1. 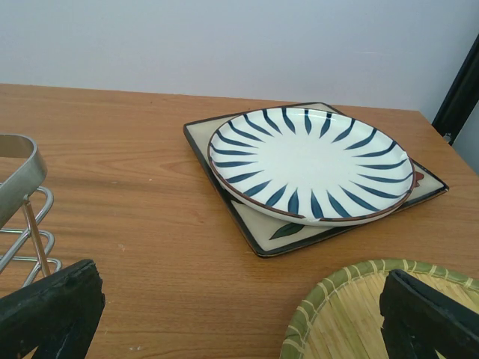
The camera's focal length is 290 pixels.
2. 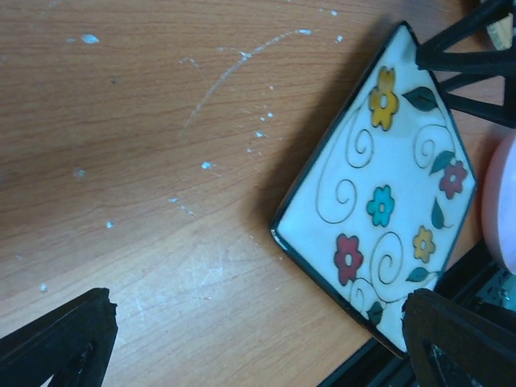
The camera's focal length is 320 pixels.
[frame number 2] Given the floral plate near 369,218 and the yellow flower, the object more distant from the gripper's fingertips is the yellow flower.
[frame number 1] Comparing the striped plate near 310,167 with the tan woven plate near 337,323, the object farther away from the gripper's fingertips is the striped plate.
